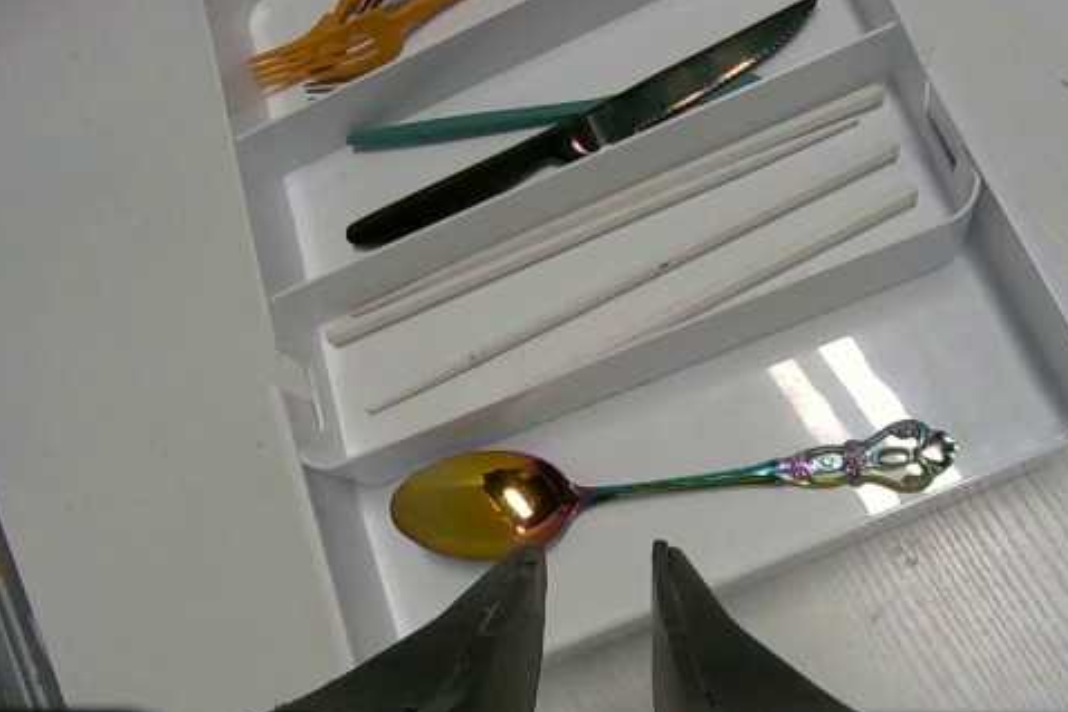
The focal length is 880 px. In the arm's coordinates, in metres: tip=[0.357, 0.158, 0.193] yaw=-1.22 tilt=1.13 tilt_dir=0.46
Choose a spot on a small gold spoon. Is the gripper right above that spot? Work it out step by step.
Small gold spoon: pixel (481, 503)
Going straight down, the gripper lands at: (725, 624)
Error right in the picture ~ -0.085 m
Error up in the picture ~ 0.043 m
Picture right, in the arm's axes = (cos(yaw), sin(yaw)) = (cos(-1.22), sin(-1.22)) = (0.344, -0.939)
Picture up, in the arm's axes = (-sin(yaw), cos(yaw)) = (0.939, 0.344)
Move = error right * picture right + error up * picture up = -0.085 * (0.344, -0.939) + 0.043 * (0.939, 0.344) = (0.011, 0.095) m
Target = tip + move = (0.357, 0.158) + (0.011, 0.095) = (0.368, 0.253) m
Length of the move = sqrt(0.011**2 + 0.095**2) = 0.096 m
Lined up (within 0.02 m)? 0.096 >= 0.02, so no
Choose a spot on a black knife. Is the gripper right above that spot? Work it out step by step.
Black knife: pixel (680, 88)
Going straight down, the gripper lands at: (725, 624)
Error right in the picture ~ -0.013 m
Error up in the picture ~ 0.215 m
Picture right, in the arm's axes = (cos(yaw), sin(yaw)) = (cos(-1.22), sin(-1.22)) = (0.344, -0.939)
Picture up, in the arm's axes = (-sin(yaw), cos(yaw)) = (0.939, 0.344)
Move = error right * picture right + error up * picture up = -0.013 * (0.344, -0.939) + 0.215 * (0.939, 0.344) = (0.197, 0.086) m
Target = tip + move = (0.357, 0.158) + (0.197, 0.086) = (0.554, 0.244) m
Length of the move = sqrt(0.197**2 + 0.086**2) = 0.215 m
Lined up (within 0.02 m)? 0.215 >= 0.02, so no
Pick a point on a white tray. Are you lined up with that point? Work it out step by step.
White tray: pixel (928, 318)
Going straight down, the gripper lands at: (725, 624)
Error right in the picture ~ 0.077 m
Error up in the picture ~ 0.109 m
Picture right, in the arm's axes = (cos(yaw), sin(yaw)) = (cos(-1.22), sin(-1.22)) = (0.344, -0.939)
Picture up, in the arm's axes = (-sin(yaw), cos(yaw)) = (0.939, 0.344)
Move = error right * picture right + error up * picture up = 0.077 * (0.344, -0.939) + 0.109 * (0.939, 0.344) = (0.129, -0.035) m
Target = tip + move = (0.357, 0.158) + (0.129, -0.035) = (0.486, 0.123) m
Length of the move = sqrt(0.129**2 + (-0.035)**2) = 0.134 m
Lined up (within 0.02 m)? 0.134 >= 0.02, so no
